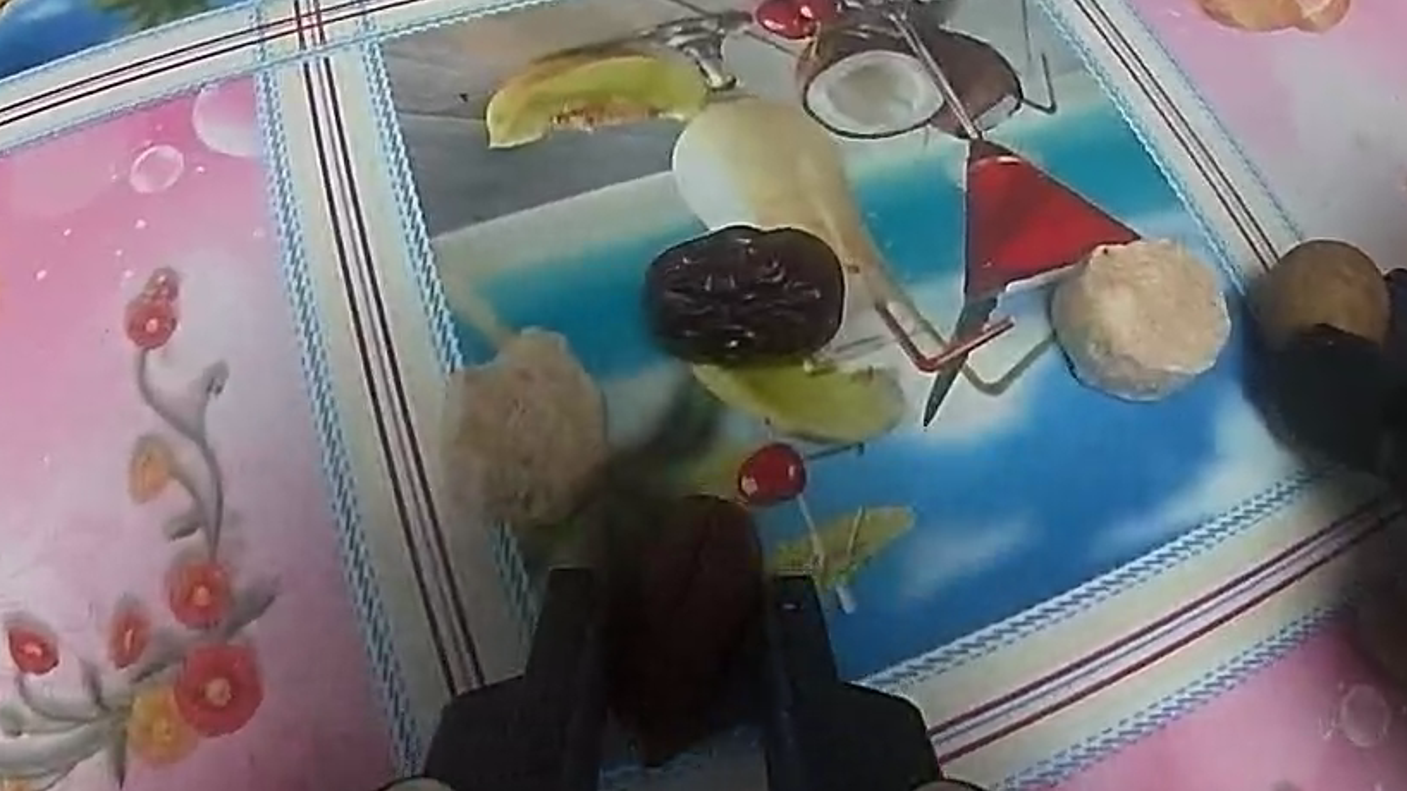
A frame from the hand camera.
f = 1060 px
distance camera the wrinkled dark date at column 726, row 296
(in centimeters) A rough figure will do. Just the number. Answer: 14
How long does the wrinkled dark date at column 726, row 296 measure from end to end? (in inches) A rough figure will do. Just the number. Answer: 1
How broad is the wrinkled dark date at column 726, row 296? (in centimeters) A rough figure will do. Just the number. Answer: 2
